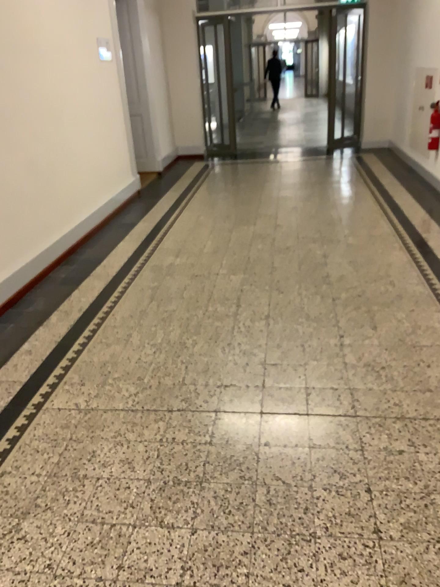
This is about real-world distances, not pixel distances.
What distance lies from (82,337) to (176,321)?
1.86 feet

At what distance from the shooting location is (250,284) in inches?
136

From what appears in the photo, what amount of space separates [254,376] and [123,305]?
1.23 meters

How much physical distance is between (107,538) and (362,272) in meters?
2.54

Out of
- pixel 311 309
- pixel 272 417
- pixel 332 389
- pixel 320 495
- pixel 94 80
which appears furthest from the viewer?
pixel 94 80

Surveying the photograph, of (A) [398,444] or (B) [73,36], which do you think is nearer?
(A) [398,444]

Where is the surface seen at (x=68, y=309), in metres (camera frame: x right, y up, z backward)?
(-1.02, -0.12, -3.27)

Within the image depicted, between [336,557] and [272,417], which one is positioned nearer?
[336,557]

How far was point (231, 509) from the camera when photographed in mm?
1705

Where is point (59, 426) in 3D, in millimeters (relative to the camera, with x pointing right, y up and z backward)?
(-716, -597, -2174)

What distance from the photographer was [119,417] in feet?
7.23

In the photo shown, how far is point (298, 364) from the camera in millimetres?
2496

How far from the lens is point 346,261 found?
12.3 ft

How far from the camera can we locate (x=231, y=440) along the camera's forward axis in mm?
2020

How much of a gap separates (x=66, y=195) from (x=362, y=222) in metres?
2.66

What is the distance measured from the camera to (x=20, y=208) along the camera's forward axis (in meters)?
3.51

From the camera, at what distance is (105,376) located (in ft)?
8.27

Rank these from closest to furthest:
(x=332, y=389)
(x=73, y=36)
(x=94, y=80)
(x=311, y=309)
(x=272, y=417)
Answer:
(x=272, y=417) → (x=332, y=389) → (x=311, y=309) → (x=73, y=36) → (x=94, y=80)

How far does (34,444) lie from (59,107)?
306 centimetres

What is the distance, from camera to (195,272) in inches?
146

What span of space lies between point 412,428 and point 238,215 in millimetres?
3295

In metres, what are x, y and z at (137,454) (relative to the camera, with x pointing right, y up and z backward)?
(-0.34, -0.66, -1.98)
